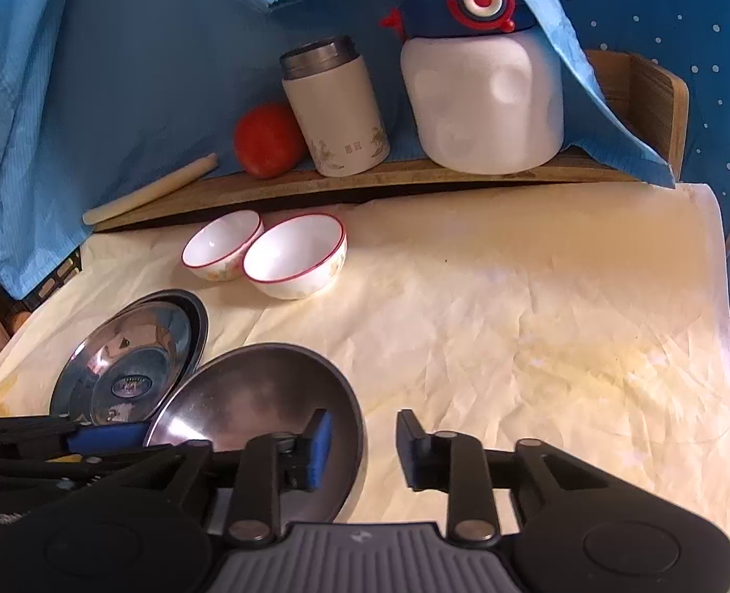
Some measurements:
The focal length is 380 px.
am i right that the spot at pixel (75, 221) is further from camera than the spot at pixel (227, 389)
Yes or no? Yes.
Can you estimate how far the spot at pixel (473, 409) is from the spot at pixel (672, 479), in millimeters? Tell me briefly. Estimated: 122 millimeters.
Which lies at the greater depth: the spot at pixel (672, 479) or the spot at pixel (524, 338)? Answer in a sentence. The spot at pixel (524, 338) is further.
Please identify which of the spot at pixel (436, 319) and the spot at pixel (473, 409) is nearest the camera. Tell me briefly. the spot at pixel (473, 409)
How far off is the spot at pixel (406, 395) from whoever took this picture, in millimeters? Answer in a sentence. It's 219 millimeters away.
